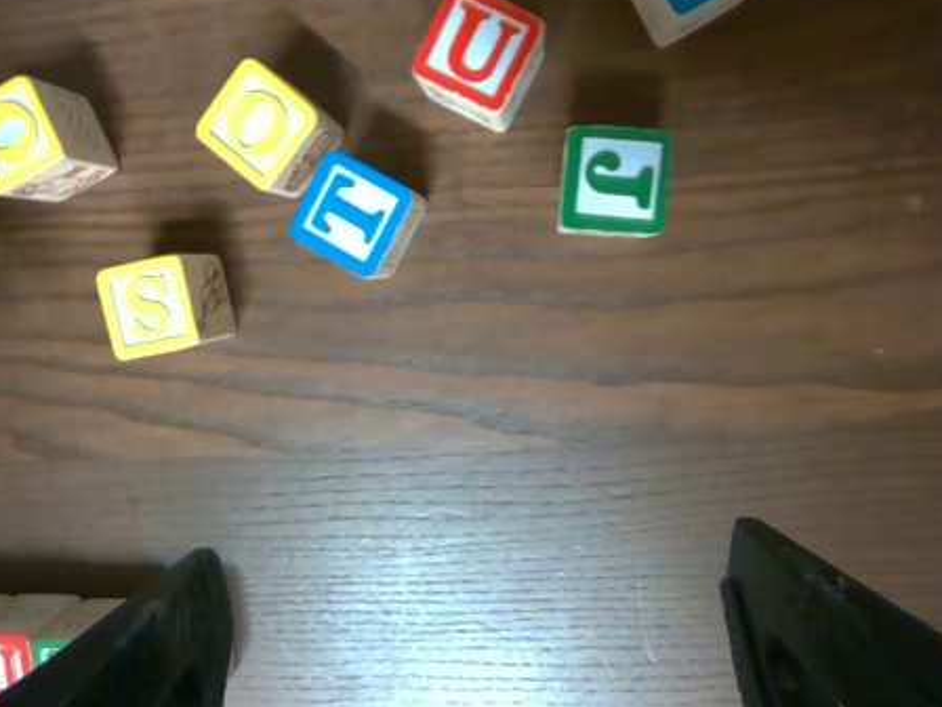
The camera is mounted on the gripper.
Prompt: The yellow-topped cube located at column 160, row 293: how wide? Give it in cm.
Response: 3.9 cm

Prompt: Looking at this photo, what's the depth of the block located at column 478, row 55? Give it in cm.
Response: 19.8 cm

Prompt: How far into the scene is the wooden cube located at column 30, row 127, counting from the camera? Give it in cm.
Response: 21.6 cm

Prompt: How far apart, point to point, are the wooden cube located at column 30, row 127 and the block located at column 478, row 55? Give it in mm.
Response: 144 mm

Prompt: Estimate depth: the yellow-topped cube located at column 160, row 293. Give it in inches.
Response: 8.6 in

